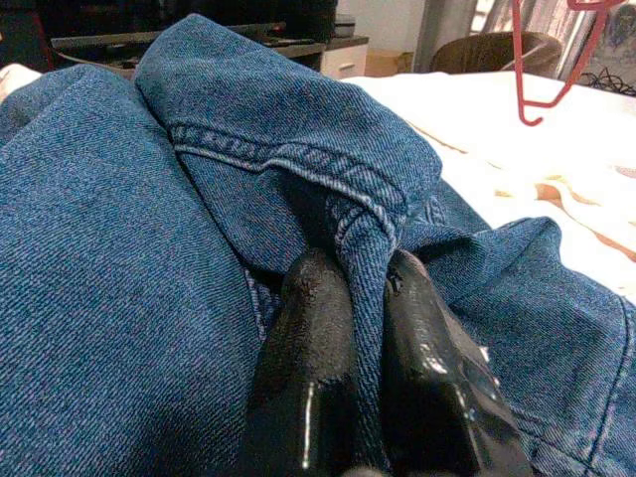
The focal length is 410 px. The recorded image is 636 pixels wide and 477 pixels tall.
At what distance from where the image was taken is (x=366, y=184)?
0.269 ft

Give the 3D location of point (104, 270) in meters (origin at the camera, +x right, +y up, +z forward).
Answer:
(-0.043, -0.007, 0.079)

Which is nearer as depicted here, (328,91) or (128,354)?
(128,354)

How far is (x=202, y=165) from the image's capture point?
0.383ft

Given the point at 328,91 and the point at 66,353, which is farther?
the point at 328,91

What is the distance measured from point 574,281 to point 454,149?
0.305m

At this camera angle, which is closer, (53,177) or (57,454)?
(57,454)

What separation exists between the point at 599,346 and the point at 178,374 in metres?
0.101

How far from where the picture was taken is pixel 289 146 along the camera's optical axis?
3.88 inches

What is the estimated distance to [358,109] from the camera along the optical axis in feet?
0.315

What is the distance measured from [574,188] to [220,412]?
0.944ft

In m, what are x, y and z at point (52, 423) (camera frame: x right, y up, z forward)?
(-0.044, -0.030, 0.064)

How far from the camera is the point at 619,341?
0.334 feet

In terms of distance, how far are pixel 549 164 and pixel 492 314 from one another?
0.285 metres

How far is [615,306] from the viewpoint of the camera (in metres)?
0.114

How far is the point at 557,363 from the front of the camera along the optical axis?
102mm

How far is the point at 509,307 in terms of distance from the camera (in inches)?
4.56

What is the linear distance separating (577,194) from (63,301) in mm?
302

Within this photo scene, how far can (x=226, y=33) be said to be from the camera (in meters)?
0.152

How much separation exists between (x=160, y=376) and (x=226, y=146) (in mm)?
66

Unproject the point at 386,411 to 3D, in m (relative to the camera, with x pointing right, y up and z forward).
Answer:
(0.010, -0.027, 0.062)
